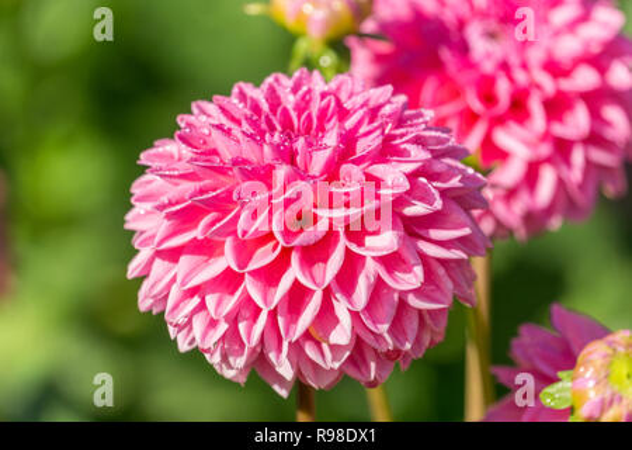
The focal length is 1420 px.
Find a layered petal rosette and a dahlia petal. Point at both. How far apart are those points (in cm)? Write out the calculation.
Layered petal rosette: at (306, 231), depth ≈ 38.3 cm
Dahlia petal: at (298, 311), depth ≈ 38.6 cm
Difference in the image plane ≈ 2.2 cm
Depth difference = 38.6 − 38.3 = 0.3 cm
Distance = √(difference in the image plane² + depth difference²) = √(2.2² + 0.3²) = 2.2 cm
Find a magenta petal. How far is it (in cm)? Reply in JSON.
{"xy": [319, 260], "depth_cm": 38.8}
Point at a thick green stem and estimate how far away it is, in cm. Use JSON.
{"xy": [479, 345], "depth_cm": 47.1}
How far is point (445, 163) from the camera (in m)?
0.403
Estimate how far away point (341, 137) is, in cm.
39.5
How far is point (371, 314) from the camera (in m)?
0.382
